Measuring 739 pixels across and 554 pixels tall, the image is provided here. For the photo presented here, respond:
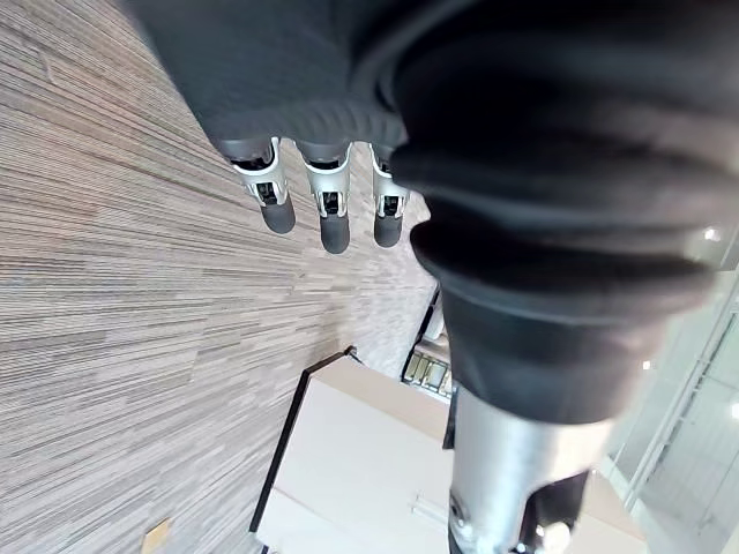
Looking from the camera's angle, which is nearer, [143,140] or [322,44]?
[322,44]

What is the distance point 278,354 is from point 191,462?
0.478m

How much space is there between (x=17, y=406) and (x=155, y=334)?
273mm

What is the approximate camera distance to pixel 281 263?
1.232m

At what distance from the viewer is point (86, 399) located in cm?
75.0

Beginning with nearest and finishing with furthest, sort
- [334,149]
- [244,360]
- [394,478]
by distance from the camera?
[334,149] < [244,360] < [394,478]

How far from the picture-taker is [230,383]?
1.230 m

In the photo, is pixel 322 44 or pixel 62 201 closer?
pixel 322 44

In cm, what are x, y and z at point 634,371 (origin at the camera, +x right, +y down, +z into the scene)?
(5.4, 1.7, 7.5)

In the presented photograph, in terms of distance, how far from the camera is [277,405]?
66.00 inches

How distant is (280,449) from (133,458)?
1.026 metres

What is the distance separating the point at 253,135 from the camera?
8.7 cm

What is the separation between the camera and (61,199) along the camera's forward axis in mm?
572

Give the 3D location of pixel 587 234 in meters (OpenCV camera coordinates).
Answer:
(0.036, -0.010, 0.061)

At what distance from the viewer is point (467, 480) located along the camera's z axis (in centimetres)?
9.4

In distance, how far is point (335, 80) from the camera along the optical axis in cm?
6.8

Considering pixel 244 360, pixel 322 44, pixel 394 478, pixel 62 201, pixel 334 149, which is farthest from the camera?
pixel 394 478

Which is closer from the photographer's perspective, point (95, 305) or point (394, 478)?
point (95, 305)

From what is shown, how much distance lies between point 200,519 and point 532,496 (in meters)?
1.754

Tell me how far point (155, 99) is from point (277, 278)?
2.253ft

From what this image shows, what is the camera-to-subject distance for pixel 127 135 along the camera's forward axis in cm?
62.5

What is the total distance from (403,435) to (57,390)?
1335 mm

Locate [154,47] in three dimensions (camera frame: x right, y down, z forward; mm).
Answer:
(-44, -47, 67)
